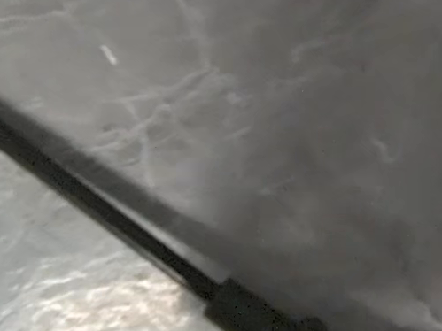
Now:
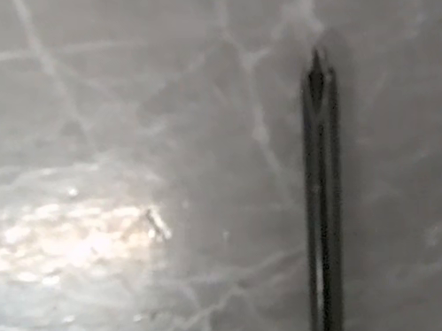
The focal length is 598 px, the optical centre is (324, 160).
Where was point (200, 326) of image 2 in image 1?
[139, 136]
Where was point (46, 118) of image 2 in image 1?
out of view
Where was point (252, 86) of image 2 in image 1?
out of view
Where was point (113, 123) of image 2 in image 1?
out of view
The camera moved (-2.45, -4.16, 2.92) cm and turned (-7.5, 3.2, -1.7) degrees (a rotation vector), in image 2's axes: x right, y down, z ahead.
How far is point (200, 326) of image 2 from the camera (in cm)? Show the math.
In image 1: (139, 136)
Lens distortion: small, but non-square pixels can throw off triangulation
Estimated depth ≈ 8.2 cm
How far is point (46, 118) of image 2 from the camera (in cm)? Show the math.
In image 1: out of view, so can't triangulate
Estimated depth ≈ 7.2 cm
